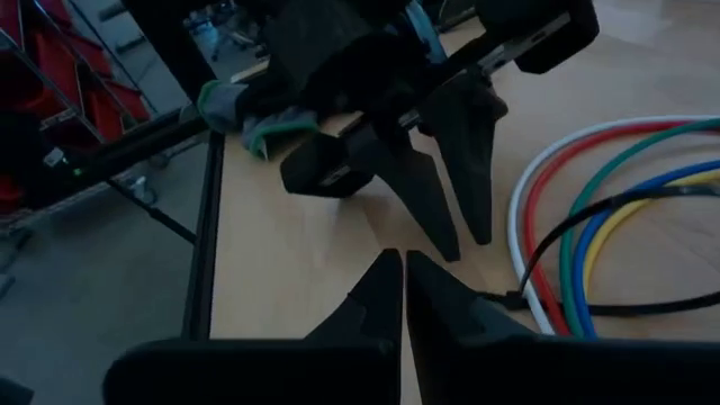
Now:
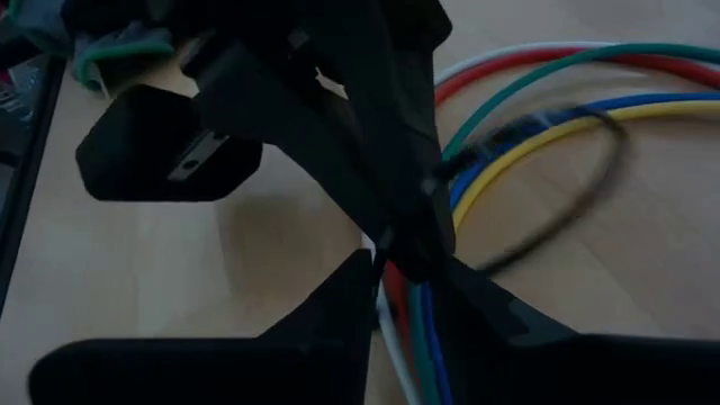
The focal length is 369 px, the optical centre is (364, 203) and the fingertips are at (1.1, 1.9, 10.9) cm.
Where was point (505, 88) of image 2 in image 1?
[618, 152]
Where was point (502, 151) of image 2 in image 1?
[620, 204]
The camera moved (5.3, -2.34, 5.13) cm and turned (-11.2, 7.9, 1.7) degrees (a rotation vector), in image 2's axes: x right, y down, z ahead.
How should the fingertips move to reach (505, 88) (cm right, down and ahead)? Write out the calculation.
In image 1: (618, 152)
Lens distortion: small
Without the rotation = (618, 152) rotated by (11.2, -7.9, -1.7) degrees = (556, 76)
Disparity in x = 556 - 505 = 51 px
Pixels from centre = 556 - 364 = 192 px
Depth = (focal length · move right - pixels from centre · move ahead) / disparity = (369 · 5.3 - 192 · 5.13) / 51 = (1955.7 - 984.96) / 51 = 970.74 / 51 = 19.0 cm
Right of the camera = (x - centre x) · depth / focal length = (505 - 364) · 19.0 / 369 = 7.3 cm
Down from the camera = (y - centre y) · depth / focal length = (88 - 203) · 19.0 / 369 = -5.9 cm
Offset = (right, down, depth) - fingertips = (7.3, -5.9, 19.0) - (1.1, 1.9, 10.9) = (6.2, -7.8, 8.1) cm
Between the fingers? no
